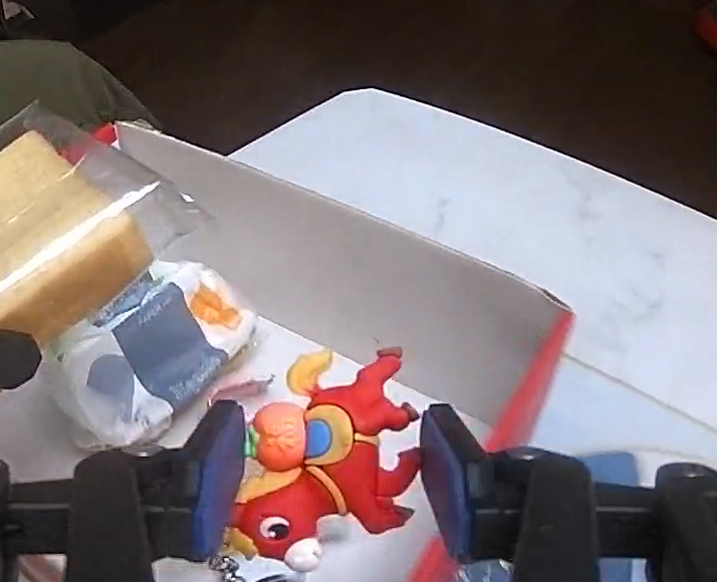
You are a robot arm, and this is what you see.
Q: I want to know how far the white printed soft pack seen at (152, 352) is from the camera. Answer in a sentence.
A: The white printed soft pack seen at (152, 352) has a depth from the camera of 36.5 centimetres.
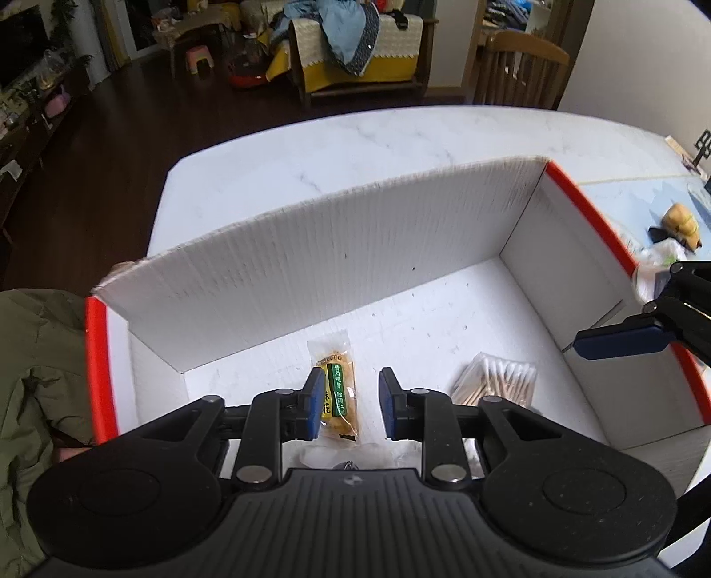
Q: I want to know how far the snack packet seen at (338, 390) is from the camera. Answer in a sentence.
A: The snack packet seen at (338, 390) has a depth from the camera of 19.2 centimetres.
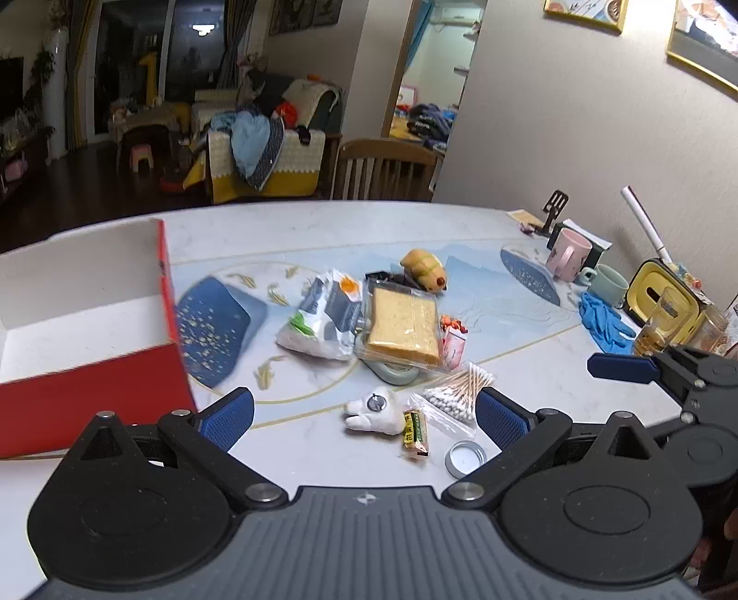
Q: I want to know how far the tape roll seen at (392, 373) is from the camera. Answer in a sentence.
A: The tape roll seen at (392, 373) has a depth from the camera of 36.6 centimetres.
